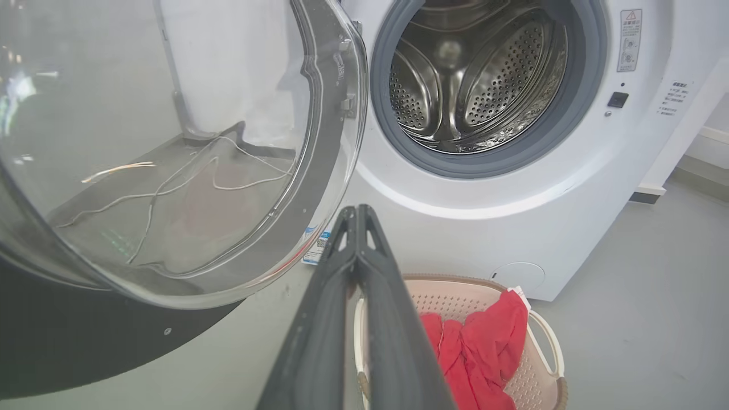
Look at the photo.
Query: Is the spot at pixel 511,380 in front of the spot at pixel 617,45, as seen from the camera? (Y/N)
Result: N
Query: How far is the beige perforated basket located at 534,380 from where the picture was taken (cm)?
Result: Depth: 41.6 centimeters.
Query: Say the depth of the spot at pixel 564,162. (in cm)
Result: 46.7 centimeters, roughly.
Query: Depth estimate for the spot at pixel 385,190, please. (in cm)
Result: Looks like 53.8 centimeters.
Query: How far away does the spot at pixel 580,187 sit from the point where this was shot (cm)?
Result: Estimated at 46.5 centimeters.
